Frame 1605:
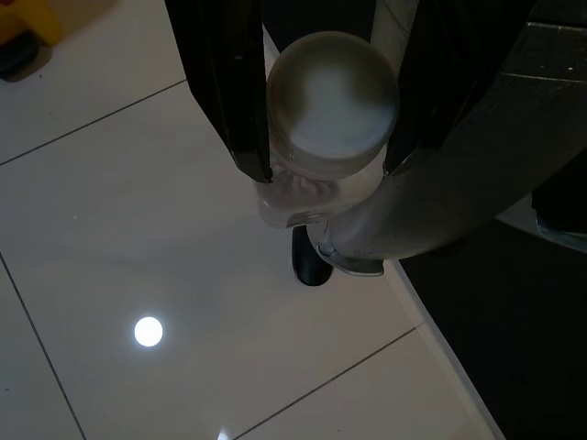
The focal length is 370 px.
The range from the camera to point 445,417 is 59 cm.
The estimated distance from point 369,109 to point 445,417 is 64 cm.
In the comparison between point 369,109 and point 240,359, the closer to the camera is point 369,109.
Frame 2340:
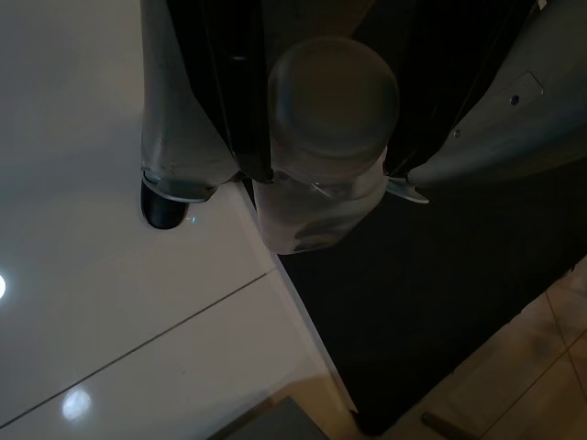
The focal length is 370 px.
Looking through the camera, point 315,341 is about 66 cm away.
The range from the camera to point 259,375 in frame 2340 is 62 cm.
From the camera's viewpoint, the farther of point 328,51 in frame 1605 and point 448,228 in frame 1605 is point 448,228 in frame 1605.
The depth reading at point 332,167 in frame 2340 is 10 cm.
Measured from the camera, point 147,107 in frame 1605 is 63 cm away.
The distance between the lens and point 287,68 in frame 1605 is 9 cm.
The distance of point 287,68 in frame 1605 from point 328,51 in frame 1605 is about 1 cm.
